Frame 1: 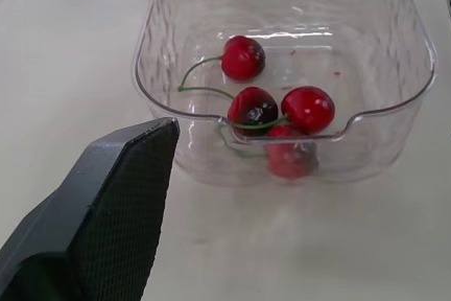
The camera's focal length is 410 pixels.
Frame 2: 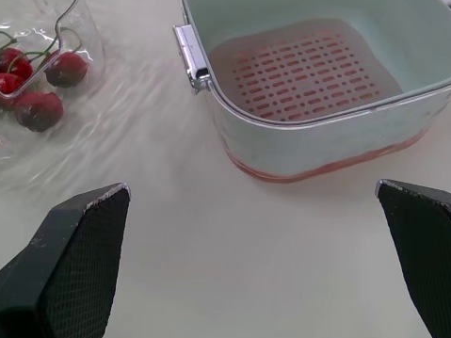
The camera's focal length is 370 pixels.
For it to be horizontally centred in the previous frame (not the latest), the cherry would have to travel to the left.
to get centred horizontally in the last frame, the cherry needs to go right.
